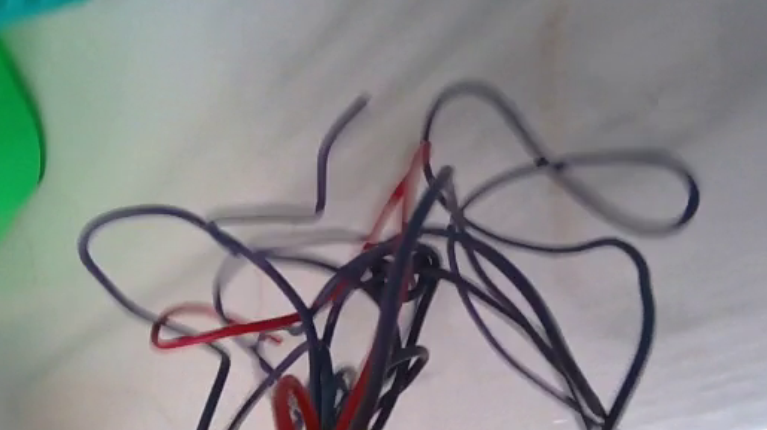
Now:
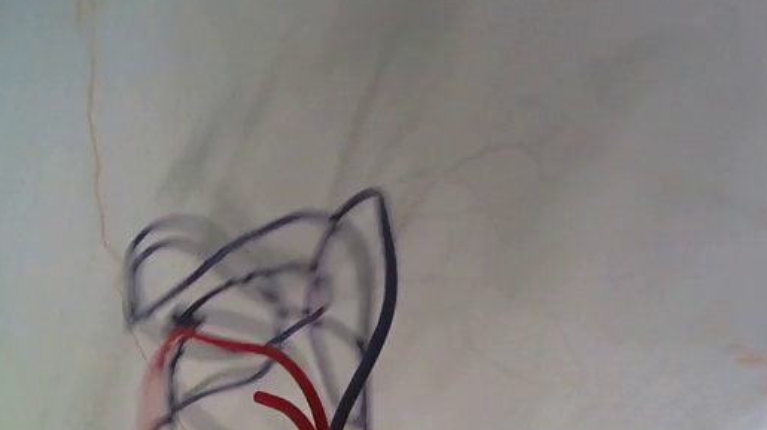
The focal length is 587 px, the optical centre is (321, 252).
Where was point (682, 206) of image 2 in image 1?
out of view
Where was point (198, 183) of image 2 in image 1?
out of view
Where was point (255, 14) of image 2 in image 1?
out of view
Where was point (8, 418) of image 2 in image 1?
[235, 139]
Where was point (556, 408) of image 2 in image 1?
out of view
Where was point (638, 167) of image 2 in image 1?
out of view
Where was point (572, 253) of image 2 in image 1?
out of view
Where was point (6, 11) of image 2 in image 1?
out of view
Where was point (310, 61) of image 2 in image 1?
out of view
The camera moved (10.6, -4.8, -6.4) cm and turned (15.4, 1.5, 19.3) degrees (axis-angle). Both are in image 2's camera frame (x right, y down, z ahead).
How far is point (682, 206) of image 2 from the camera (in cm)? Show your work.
In image 1: out of view, so can't triangulate
Estimated depth: about 11.9 cm
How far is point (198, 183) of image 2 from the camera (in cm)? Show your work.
In image 1: out of view, so can't triangulate
Estimated depth: about 17.8 cm
